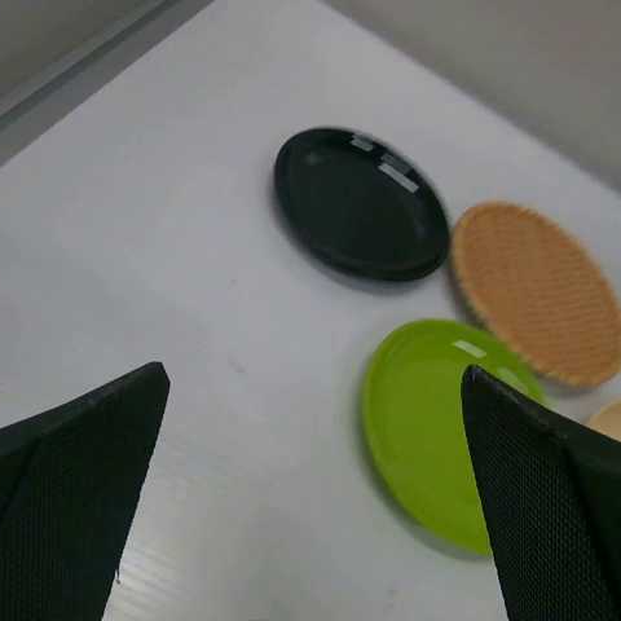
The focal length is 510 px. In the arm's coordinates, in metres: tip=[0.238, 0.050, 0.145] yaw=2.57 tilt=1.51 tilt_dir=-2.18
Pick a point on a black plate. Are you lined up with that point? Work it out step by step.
Black plate: pixel (355, 201)
Where the gripper would land if lowered vertically: (206, 490)
Error right in the picture ≈ 0.079 m
Error up in the picture ≈ 0.225 m
Picture right, in the arm's axes = (cos(yaw), sin(yaw)) = (cos(2.57), sin(2.57)) = (-0.841, 0.541)
Picture up, in the arm's axes = (-sin(yaw), cos(yaw)) = (-0.541, -0.841)
Move = error right * picture right + error up * picture up = 0.079 * (-0.841, 0.541) + 0.225 * (-0.541, -0.841) = (-0.188, -0.146) m
Goal = tip + move = (0.238, 0.050) + (-0.188, -0.146) = (0.050, -0.096) m
Length of the move = sqrt((-0.188)^2 + (-0.146)^2) = 0.238 m
Lined up (within 0.02 m)? 0.238 >= 0.02, so no
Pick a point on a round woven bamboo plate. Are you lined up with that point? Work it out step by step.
Round woven bamboo plate: pixel (531, 283)
Where the gripper would land if lowered vertically: (206, 490)
Error right in the picture ≈ 0.241 m
Error up in the picture ≈ 0.197 m
Picture right, in the arm's axes = (cos(yaw), sin(yaw)) = (cos(2.57), sin(2.57)) = (-0.841, 0.541)
Picture up, in the arm's axes = (-sin(yaw), cos(yaw)) = (-0.541, -0.841)
Move = error right * picture right + error up * picture up = 0.241 * (-0.841, 0.541) + 0.197 * (-0.541, -0.841) = (-0.309, -0.035) m
Goal = tip + move = (0.238, 0.050) + (-0.309, -0.035) = (-0.071, 0.015) m
Length of the move = sqrt((-0.309)^2 + (-0.035)^2) = 0.311 m
Lined up (within 0.02 m)? 0.311 >= 0.02, so no
